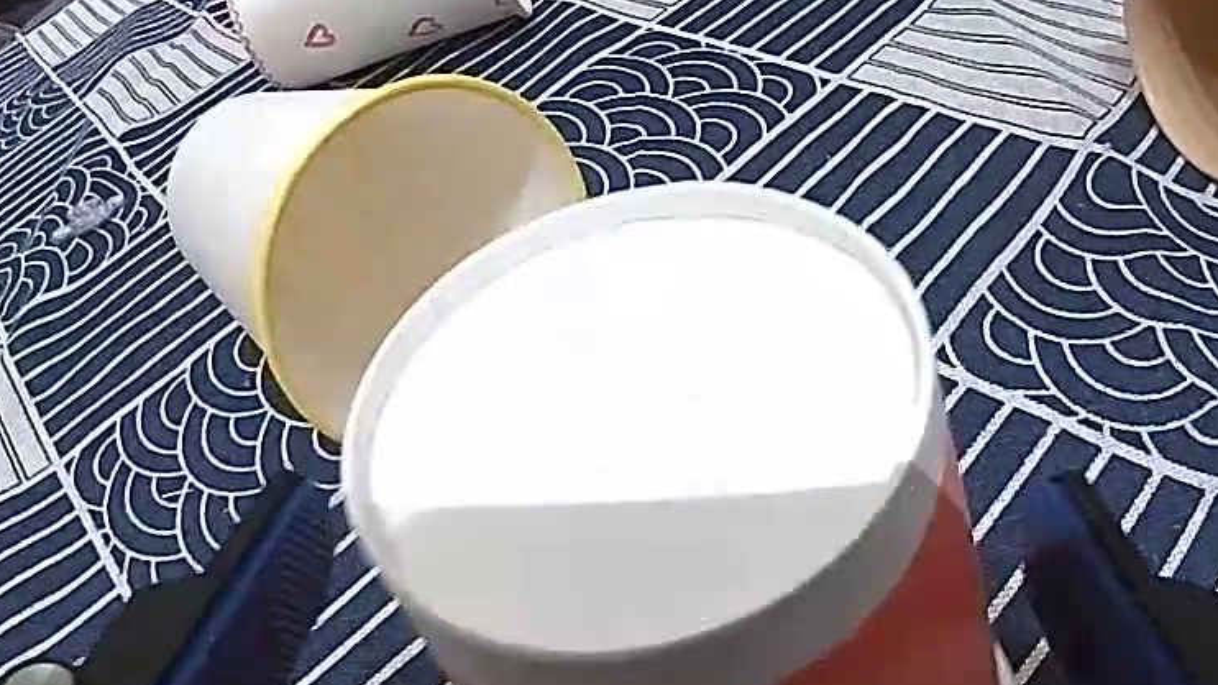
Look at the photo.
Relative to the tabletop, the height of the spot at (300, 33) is 29 mm.
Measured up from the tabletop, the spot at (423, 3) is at 27 mm.
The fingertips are 45 mm off the tabletop.
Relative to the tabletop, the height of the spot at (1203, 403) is 0 mm.
